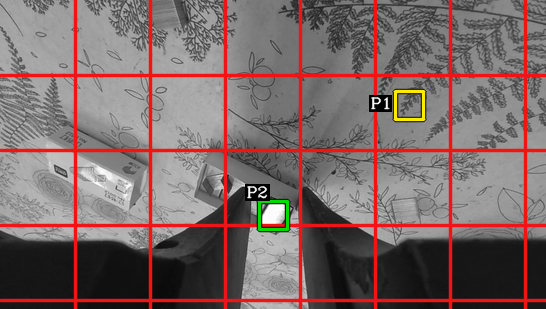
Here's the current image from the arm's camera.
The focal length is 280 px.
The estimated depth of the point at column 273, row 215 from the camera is 16 cm.
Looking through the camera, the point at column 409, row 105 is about 12 cm away.
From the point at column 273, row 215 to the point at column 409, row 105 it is 9 cm.
